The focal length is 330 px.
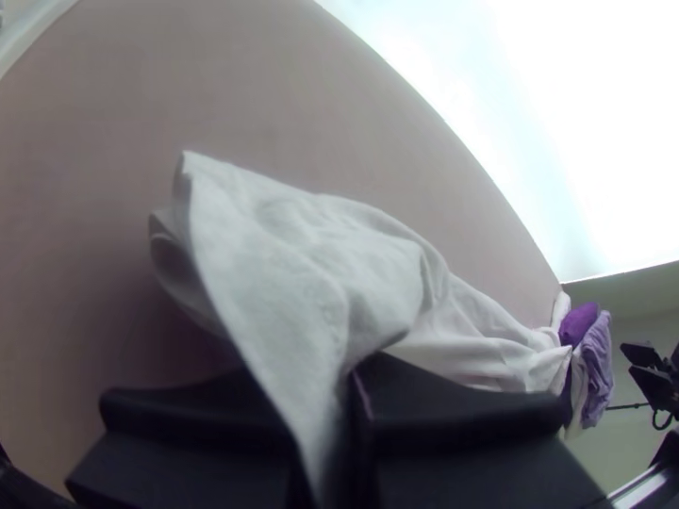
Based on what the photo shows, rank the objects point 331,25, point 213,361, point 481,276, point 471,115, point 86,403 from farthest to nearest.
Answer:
point 471,115
point 481,276
point 331,25
point 213,361
point 86,403

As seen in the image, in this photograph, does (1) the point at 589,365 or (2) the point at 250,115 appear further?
(1) the point at 589,365

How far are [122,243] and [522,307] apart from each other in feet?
1.801

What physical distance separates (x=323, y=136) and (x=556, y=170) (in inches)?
24.85

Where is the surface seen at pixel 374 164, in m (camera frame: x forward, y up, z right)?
(0.256, 0.073, 0.029)

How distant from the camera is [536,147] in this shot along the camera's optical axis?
55.2 cm

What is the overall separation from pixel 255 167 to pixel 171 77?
7.5cm

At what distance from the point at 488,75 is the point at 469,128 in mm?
126

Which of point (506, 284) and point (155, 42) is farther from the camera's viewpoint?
point (506, 284)

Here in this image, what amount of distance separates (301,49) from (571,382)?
821 millimetres

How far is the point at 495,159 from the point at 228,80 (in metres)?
0.595

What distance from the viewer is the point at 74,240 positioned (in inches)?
4.06

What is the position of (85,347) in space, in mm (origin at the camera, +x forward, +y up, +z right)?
(98, -37, -103)

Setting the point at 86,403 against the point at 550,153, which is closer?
the point at 86,403

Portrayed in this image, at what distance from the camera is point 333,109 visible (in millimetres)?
235

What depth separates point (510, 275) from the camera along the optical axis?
1.487 feet

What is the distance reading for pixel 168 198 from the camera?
0.138 meters

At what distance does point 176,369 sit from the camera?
0.125 metres

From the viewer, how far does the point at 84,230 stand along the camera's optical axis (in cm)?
10.7

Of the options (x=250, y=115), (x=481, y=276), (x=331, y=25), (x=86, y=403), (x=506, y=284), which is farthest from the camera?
(x=506, y=284)

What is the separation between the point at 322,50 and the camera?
0.244 metres

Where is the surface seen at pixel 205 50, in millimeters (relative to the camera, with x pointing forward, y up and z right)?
(164, 130, -84)

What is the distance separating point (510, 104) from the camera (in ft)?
1.551
